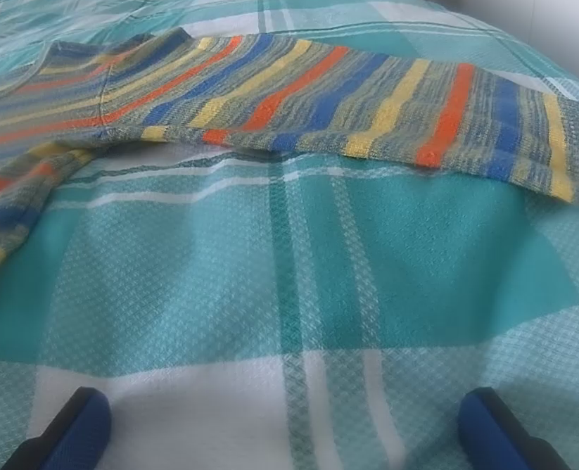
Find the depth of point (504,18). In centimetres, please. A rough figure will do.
Roughly 136 cm.
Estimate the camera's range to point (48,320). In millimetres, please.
Roughly 124 mm.
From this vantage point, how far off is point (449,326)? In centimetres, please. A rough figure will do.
Roughly 12 cm.
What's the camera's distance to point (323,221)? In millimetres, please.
Roughly 147 mm.
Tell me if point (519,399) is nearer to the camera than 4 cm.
No.
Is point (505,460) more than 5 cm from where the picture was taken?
Yes.
